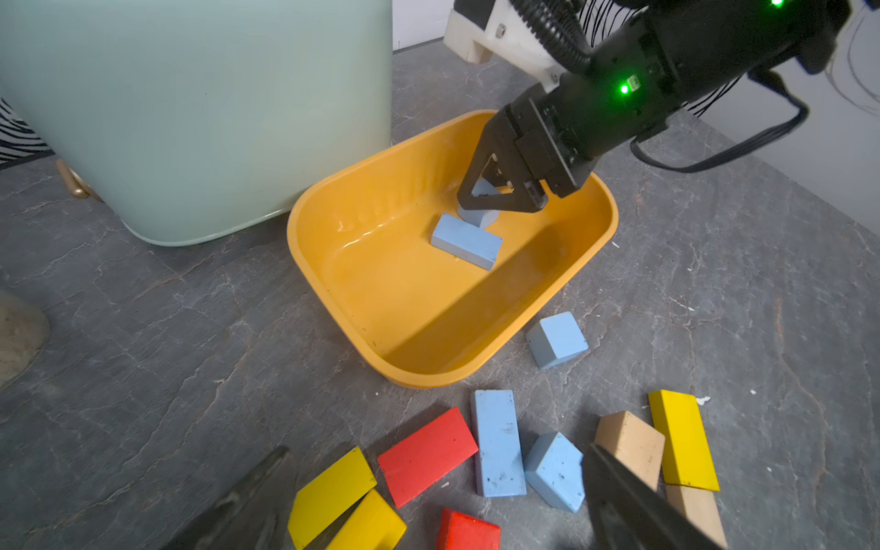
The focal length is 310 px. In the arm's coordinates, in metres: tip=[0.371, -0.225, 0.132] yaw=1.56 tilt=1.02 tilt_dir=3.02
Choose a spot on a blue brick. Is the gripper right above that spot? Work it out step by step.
Blue brick: pixel (499, 457)
Where the gripper would land: (406, 461)
Gap right in the picture ≈ 0.060 m
Gap up in the picture ≈ 0.003 m
Picture right, in the arm's axes = (cos(yaw), sin(yaw)) = (cos(1.56), sin(1.56)) = (0.011, 1.000)
Picture up, in the arm's axes = (-sin(yaw), cos(yaw)) = (-1.000, 0.011)
Move = gap right × picture right + gap up × picture up = 0.060 × (0.011, 1.000) + 0.003 × (-1.000, 0.011) = (-0.002, 0.060) m
Target = tip + move = (0.371, -0.225) + (-0.002, 0.060) = (0.369, -0.165) m
Length of the move = √((-0.002)² + 0.060²) = 0.060 m
Lined up (within 0.02 m)? 0.060 ≥ 0.02, so no
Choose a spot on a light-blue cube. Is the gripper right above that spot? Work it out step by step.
Light-blue cube: pixel (554, 338)
Where the gripper would land: (406, 461)
Gap right in the picture ≈ 0.106 m
Gap up in the picture ≈ 0.074 m
Picture right, in the arm's axes = (cos(yaw), sin(yaw)) = (cos(1.56), sin(1.56)) = (0.011, 1.000)
Picture up, in the arm's axes = (-sin(yaw), cos(yaw)) = (-1.000, 0.011)
Move = gap right × picture right + gap up × picture up = 0.106 × (0.011, 1.000) + 0.074 × (-1.000, 0.011) = (-0.073, 0.107) m
Target = tip + move = (0.371, -0.225) + (-0.073, 0.107) = (0.298, -0.118) m
Length of the move = √((-0.073)² + 0.107²) = 0.130 m
Lined up (within 0.02 m)? 0.130 ≥ 0.02, so no
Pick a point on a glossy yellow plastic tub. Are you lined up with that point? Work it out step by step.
Glossy yellow plastic tub: pixel (426, 312)
Where the gripper would land: (406, 461)
Gap right in the picture ≈ 0.012 m
Gap up in the picture ≈ 0.100 m
Picture right, in the arm's axes = (cos(yaw), sin(yaw)) = (cos(1.56), sin(1.56)) = (0.011, 1.000)
Picture up, in the arm's axes = (-sin(yaw), cos(yaw)) = (-1.000, 0.011)
Move = gap right × picture right + gap up × picture up = 0.012 × (0.011, 1.000) + 0.100 × (-1.000, 0.011) = (-0.100, 0.013) m
Target = tip + move = (0.371, -0.225) + (-0.100, 0.013) = (0.271, -0.212) m
Length of the move = √((-0.100)² + 0.013²) = 0.101 m
Lined up (within 0.02 m)? 0.101 ≥ 0.02, so no
